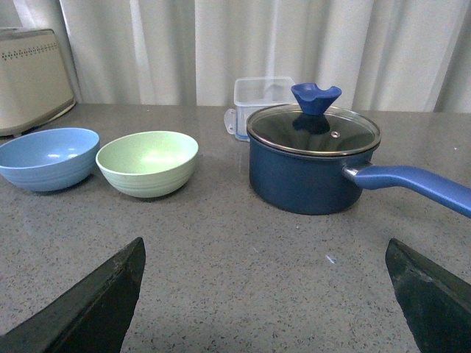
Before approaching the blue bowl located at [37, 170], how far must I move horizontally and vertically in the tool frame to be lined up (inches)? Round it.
Move 10in left and 4in down.

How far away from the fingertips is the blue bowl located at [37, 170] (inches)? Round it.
Close to 14in.

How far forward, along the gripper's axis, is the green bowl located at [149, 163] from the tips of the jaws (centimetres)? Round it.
Close to 32cm.

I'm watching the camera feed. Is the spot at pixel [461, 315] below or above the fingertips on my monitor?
In the frame, the spot at pixel [461, 315] is below the fingertips.

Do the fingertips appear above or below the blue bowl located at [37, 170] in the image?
The fingertips appear below the blue bowl located at [37, 170] in the image.

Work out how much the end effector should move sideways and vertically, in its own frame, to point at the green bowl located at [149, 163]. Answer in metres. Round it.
Move 0.14m left and 0.13m down.

